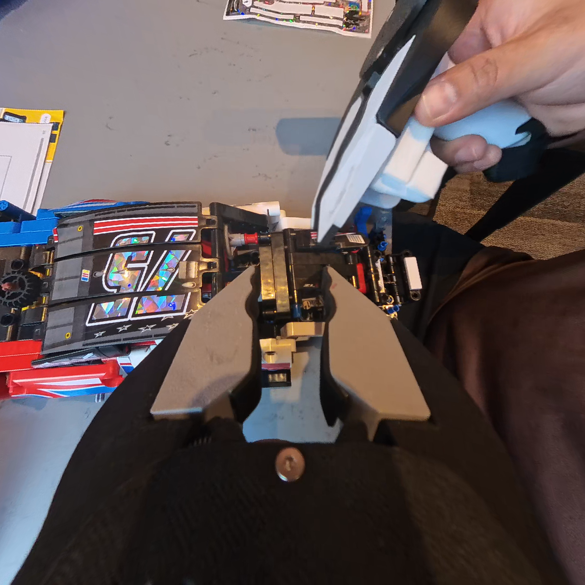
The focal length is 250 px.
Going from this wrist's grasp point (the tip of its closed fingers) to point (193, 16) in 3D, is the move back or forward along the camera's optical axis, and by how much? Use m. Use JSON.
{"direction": "forward", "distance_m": 0.110}

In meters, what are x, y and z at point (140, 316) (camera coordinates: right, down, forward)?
(-0.074, 0.012, 0.119)

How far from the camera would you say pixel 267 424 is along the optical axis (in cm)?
17.4

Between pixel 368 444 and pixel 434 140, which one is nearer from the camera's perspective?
pixel 368 444

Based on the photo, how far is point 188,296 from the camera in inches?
4.81

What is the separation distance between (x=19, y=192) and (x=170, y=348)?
0.25 meters

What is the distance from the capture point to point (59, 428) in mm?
167

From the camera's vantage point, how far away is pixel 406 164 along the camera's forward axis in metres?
0.13

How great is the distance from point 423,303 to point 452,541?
0.924 feet

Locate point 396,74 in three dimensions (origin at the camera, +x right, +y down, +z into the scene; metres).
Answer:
(0.047, -0.099, 0.111)

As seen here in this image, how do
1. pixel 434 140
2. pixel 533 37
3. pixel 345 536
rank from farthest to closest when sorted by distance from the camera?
pixel 434 140 > pixel 533 37 > pixel 345 536

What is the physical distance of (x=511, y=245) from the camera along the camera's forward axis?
0.98 m

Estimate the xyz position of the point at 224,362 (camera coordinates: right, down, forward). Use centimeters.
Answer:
(-2.1, 2.2, 7.6)

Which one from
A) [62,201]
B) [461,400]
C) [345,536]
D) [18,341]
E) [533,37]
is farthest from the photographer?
[62,201]

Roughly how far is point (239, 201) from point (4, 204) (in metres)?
0.15

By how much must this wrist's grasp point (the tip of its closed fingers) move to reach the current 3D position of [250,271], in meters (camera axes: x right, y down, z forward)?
(-0.021, 0.004, -0.028)

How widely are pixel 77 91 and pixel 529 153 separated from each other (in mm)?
377

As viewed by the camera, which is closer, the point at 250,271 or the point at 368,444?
the point at 368,444

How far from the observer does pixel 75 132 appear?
0.730ft

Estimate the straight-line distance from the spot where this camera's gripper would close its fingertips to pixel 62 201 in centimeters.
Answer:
21.0

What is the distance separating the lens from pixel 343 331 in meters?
0.09

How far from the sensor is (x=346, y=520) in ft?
0.14

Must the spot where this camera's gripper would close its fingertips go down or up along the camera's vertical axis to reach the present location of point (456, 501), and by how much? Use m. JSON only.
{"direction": "down", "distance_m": 0.053}

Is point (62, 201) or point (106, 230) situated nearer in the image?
point (106, 230)

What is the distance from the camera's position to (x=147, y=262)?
0.413ft

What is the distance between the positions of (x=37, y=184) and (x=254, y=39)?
0.829ft

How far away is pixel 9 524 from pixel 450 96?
34.6 cm
